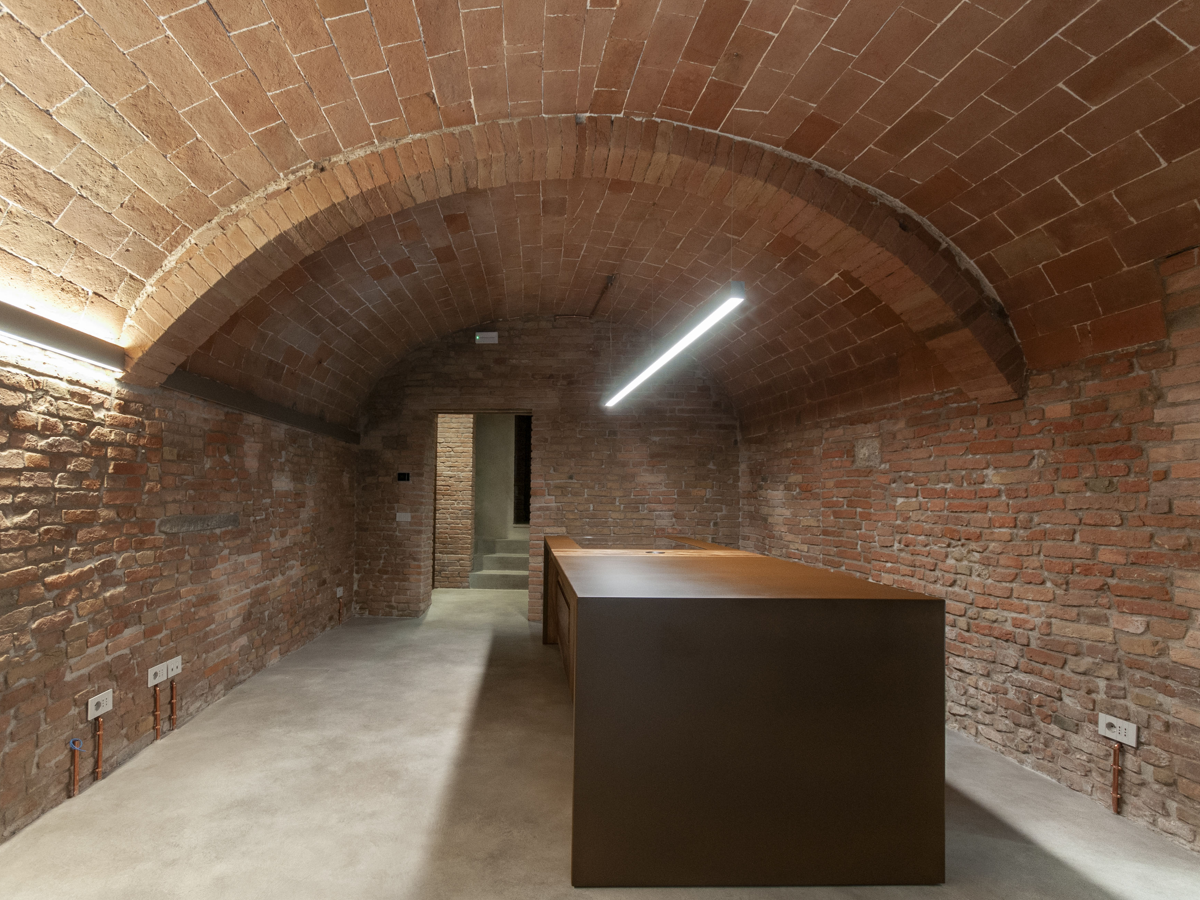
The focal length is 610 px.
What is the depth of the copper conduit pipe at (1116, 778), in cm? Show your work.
Edge pixels: (1117, 741), (1115, 813)
Real span ≈ 28.8 cm
Span in the image = √((1117 - 1115)² + (813 - 741)²) = 72 px
Depth = focal length × real span / span in the image = 610 × 28.8 / 72 = 244.0 cm
